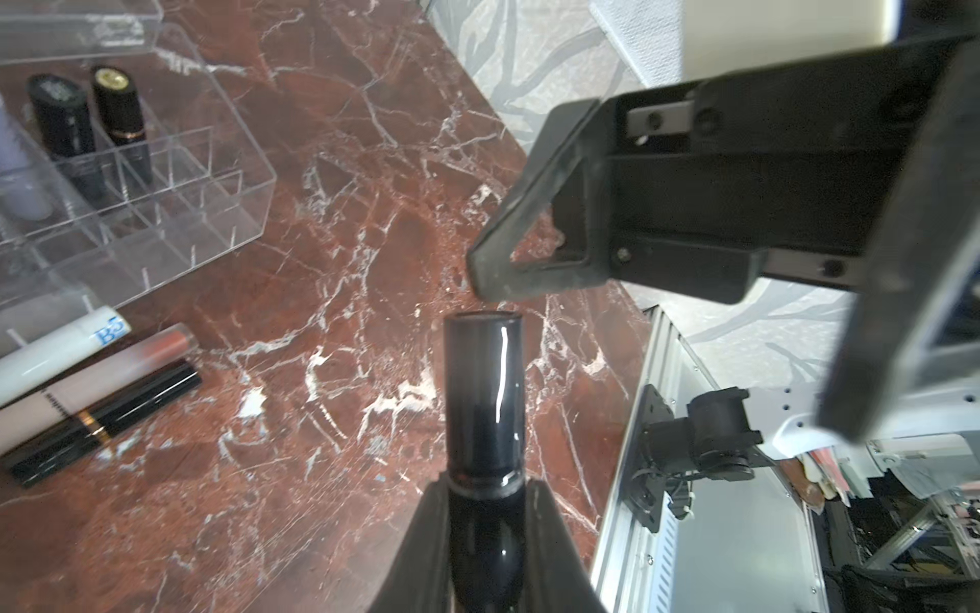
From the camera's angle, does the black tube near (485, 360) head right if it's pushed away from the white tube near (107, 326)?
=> yes
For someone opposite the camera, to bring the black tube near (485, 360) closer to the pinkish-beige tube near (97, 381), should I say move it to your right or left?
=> right
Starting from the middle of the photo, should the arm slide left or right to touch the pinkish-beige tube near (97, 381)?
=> left
